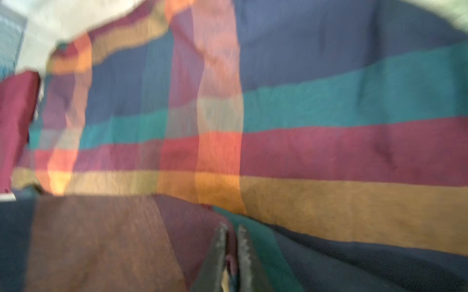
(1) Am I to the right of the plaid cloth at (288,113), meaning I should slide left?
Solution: No
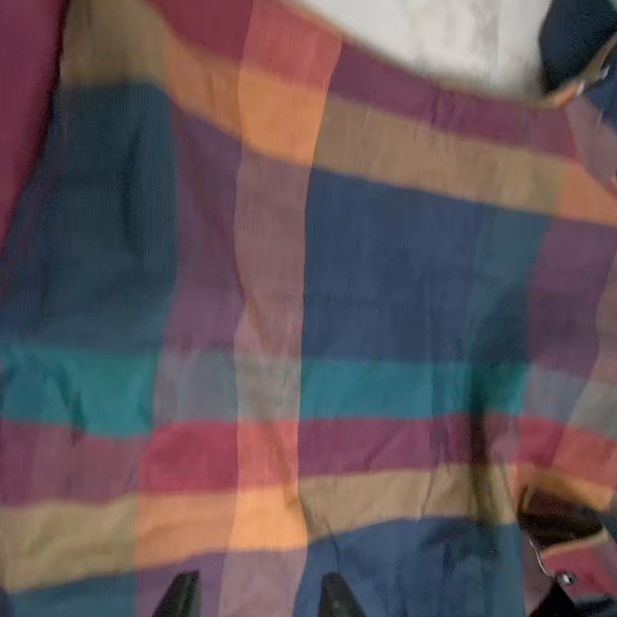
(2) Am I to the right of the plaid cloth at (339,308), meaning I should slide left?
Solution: No
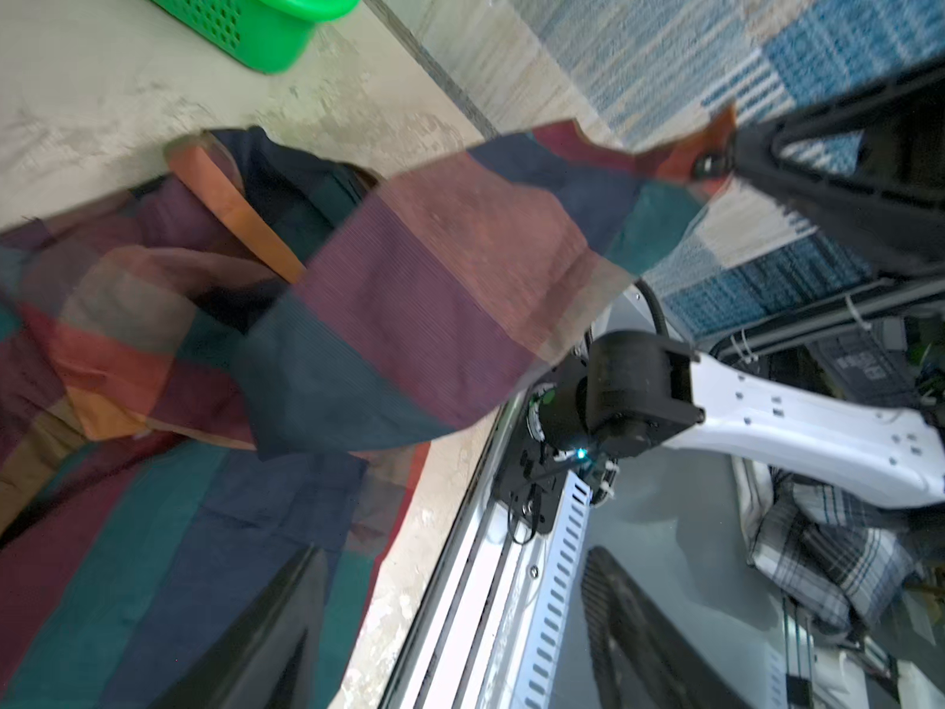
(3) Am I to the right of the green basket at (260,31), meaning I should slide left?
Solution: Yes
